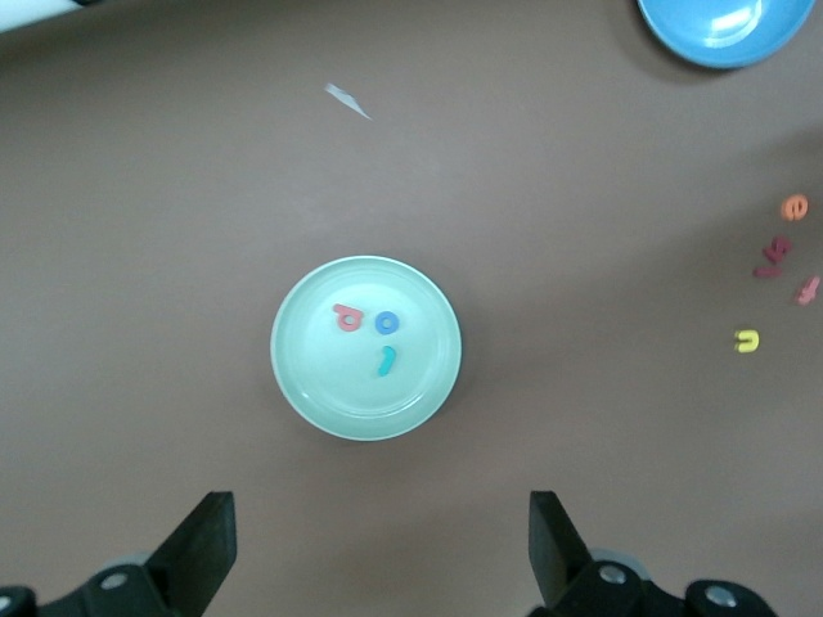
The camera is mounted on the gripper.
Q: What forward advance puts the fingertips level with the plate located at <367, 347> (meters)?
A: Something like 0.377 m.
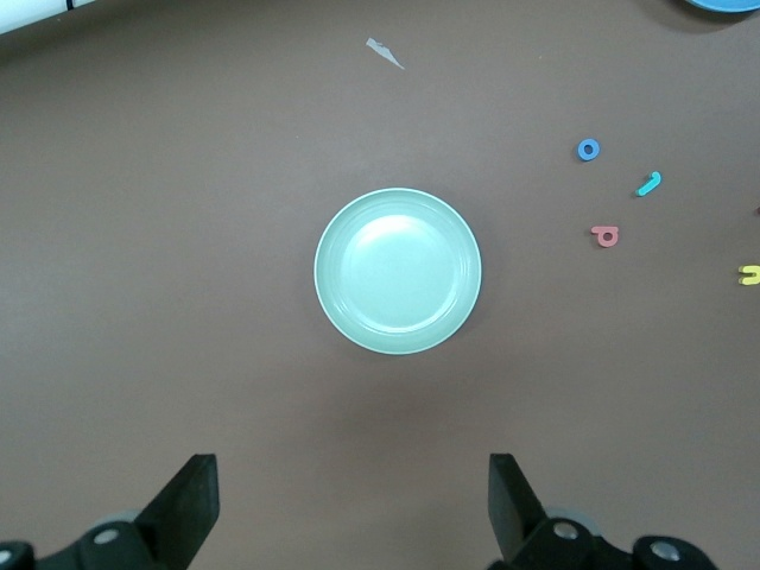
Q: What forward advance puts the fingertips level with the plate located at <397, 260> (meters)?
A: Something like 0.404 m.
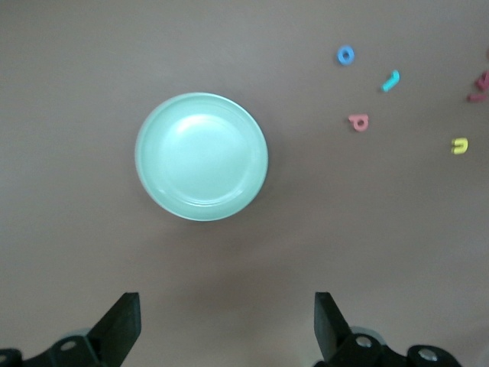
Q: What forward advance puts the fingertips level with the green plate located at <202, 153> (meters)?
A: Something like 0.313 m.
